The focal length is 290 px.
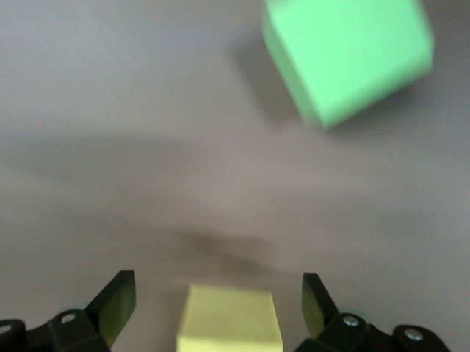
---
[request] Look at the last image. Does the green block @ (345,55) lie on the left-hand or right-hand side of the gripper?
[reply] Right, no doubt.
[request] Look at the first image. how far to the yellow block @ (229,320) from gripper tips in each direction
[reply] Should be 0.5 centimetres right, 3.0 centimetres down and 1.6 centimetres forward.
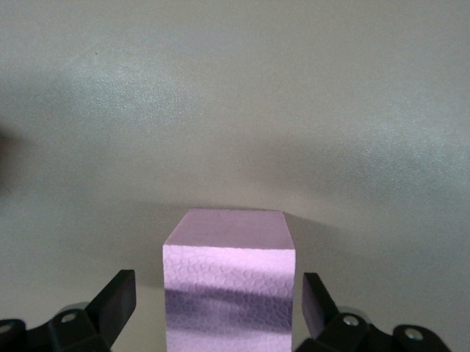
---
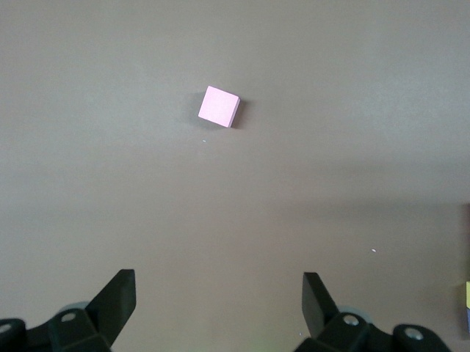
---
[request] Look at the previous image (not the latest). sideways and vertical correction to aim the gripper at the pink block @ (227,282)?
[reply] It needs 0.6 centimetres right and 2.0 centimetres up.
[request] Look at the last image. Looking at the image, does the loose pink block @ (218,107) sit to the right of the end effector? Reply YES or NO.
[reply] NO
